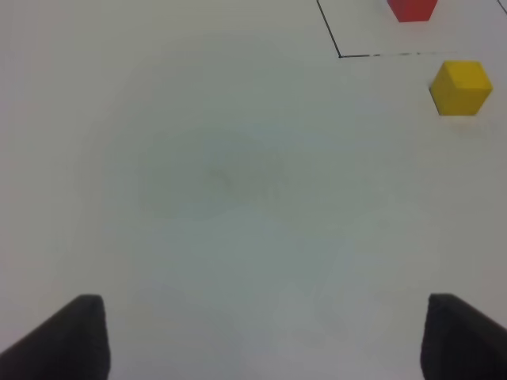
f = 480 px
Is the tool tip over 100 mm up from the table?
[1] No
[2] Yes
[2] Yes
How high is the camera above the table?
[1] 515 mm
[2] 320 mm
[2] 320 mm
